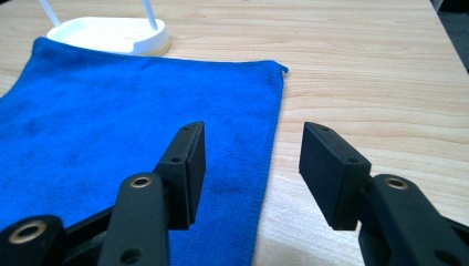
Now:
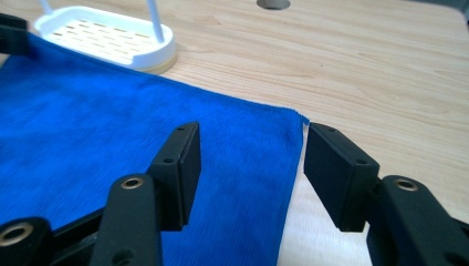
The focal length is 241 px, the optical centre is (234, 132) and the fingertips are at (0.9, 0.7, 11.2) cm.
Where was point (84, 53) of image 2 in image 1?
[92, 49]
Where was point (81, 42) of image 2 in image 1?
[88, 44]
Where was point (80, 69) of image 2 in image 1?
[89, 62]
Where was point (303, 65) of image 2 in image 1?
[280, 34]
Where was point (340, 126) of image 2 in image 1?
[315, 71]
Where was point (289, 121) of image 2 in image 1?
[270, 69]
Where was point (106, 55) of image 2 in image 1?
[111, 49]
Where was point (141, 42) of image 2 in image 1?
[139, 36]
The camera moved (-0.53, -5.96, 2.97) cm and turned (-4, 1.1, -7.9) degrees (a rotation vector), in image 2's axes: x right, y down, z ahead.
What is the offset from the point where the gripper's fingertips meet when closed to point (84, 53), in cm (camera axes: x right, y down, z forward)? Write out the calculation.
Match in image 1: (92, 49)
Lens distortion: small
With the camera's turn undone = (92, 49) rotated by (4, -1.1, 7.9) degrees = (96, 9)
Disparity in y = 9 - 53 = -44 px
Pixels from centre = 9 - 132 = -123 px
Depth = (focal length * move down - pixels from centre * move ahead) / disparity = (241 * (-5.96) - (-123) * 2.97) / (-44) = (-1436.36 - (-365.31)) / (-44) = -1071.05 / (-44) = 24.3 cm
Right of the camera = (x - centre x) * depth / focal length = (84 - 234) * 24.3 / 241 = -15.1 cm
Down from the camera = (y - centre y) * depth / focal length = (53 - 132) * 24.3 / 241 = -8.0 cm
Offset = (right, down, depth) - fingertips = (-15.1, -8.0, 24.3) - (0.9, 0.7, 11.2) = (-16.0, -8.7, 13.1) cm
Between the fingers? no
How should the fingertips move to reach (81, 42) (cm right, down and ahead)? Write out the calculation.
Match in image 1: (88, 44)
Lens distortion: small
With the camera's turn undone = (88, 44) rotated by (4, -1.1, 7.9) degrees = (92, 3)
Disparity in y = 3 - 42 = -39 px
Pixels from centre = 3 - 132 = -129 px
Depth = (focal length * move down - pixels from centre * move ahead) / disparity = (241 * (-5.96) - (-129) * 2.97) / (-39) = (-1436.36 - (-383.13)) / (-39) = -1053.23 / (-39) = 27.0 cm
Right of the camera ~ -17.3 cm
Down from the camera ~ -10.2 cm
Offset = (right, down, depth) - fingertips = (-17.3, -10.2, 27.0) - (0.9, 0.7, 11.2) = (-18.2, -10.9, 15.8) cm
Between the fingers? no
